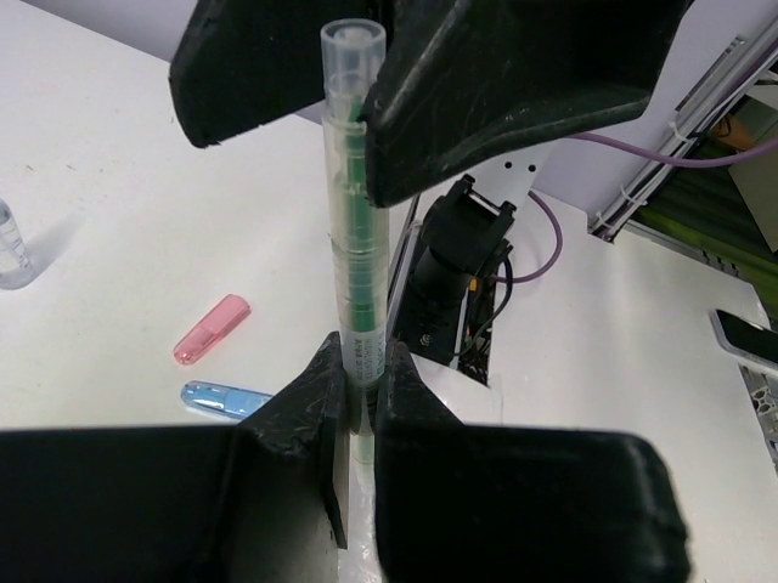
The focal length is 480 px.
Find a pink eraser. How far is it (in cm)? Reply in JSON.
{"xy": [234, 309], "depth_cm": 45.7}
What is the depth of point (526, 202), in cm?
75.4
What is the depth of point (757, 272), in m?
2.706
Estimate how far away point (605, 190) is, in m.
0.746
